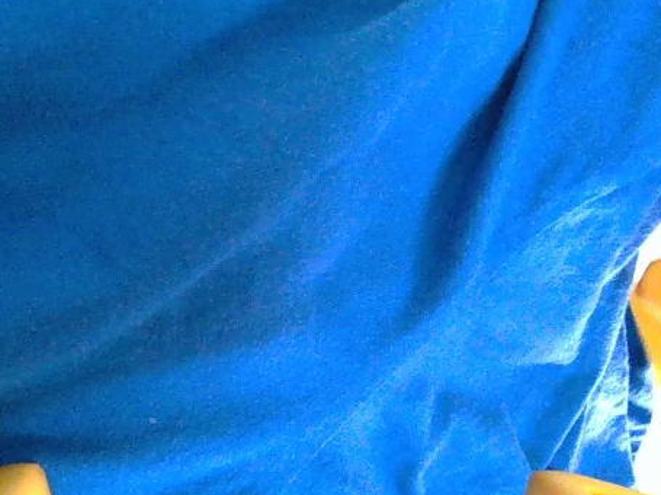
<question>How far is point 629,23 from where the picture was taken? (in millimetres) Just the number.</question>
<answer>190</answer>
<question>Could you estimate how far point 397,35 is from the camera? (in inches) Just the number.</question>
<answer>4.8</answer>
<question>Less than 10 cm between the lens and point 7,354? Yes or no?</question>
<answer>yes</answer>
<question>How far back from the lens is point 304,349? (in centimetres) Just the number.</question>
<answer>11.5</answer>
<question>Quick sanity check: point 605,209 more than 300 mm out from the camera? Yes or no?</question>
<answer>no</answer>
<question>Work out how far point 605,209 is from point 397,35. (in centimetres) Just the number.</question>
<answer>10.6</answer>
